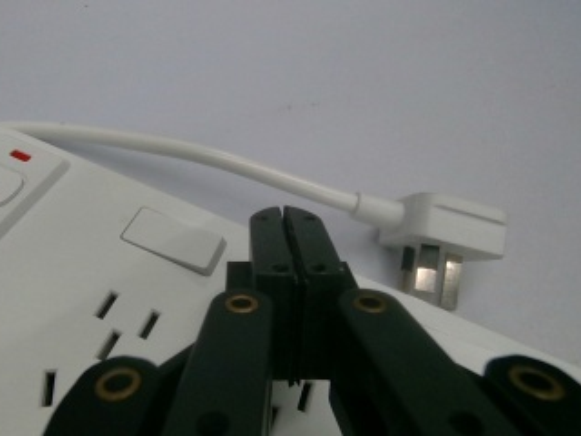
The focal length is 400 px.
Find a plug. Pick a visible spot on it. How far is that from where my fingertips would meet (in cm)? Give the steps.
Where the fingertips would meet: at (275, 244), depth ≈ 11.4 cm
Plug: at (449, 231), depth ≈ 13.1 cm
Forward = object depth - fingertip depth = 13.1 - 11.4 = 1.7 cm
Right of the fingertips ≈ 6.0 cm
Down from the fingertips ≈ -0.3 cm
Distance = √(forward² + right² + down²) = √(1.7² + 6.0² + (-0.3)²) = 6.2 cm
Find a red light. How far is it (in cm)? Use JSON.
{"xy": [19, 153], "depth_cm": 12.8}
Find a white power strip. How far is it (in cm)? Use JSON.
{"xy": [13, 291], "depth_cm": 10.4}
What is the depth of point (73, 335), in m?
0.100
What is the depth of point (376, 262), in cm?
15.8
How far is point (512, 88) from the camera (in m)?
0.261
